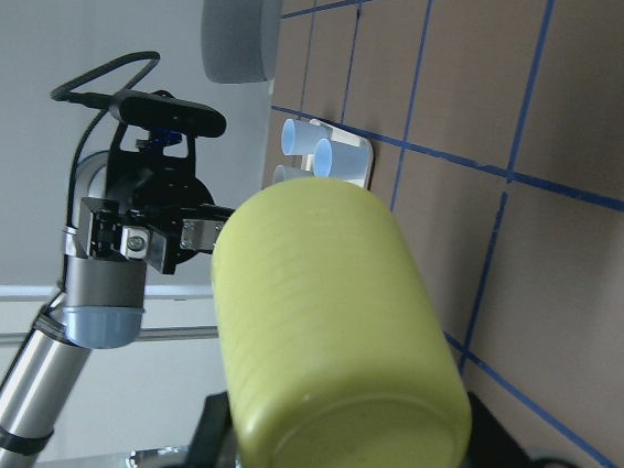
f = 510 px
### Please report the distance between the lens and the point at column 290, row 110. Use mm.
Depth: 1313 mm.

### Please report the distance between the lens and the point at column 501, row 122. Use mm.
Depth: 634 mm.

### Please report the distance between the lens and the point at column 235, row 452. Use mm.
Depth: 137 mm.

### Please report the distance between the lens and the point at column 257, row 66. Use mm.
Depth: 2027 mm.

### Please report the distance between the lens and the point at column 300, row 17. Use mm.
Depth: 1269 mm.

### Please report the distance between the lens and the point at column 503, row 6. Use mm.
Depth: 634 mm.

